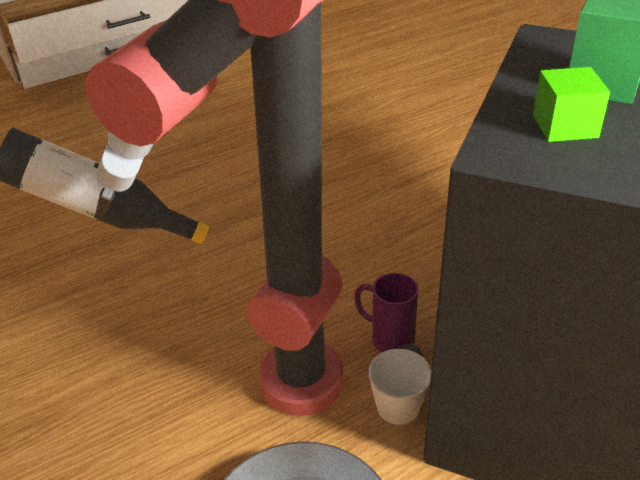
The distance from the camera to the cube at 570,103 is 706 millimetres.
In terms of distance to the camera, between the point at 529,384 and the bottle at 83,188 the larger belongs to the bottle at 83,188.
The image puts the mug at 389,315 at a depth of 1109 millimetres.
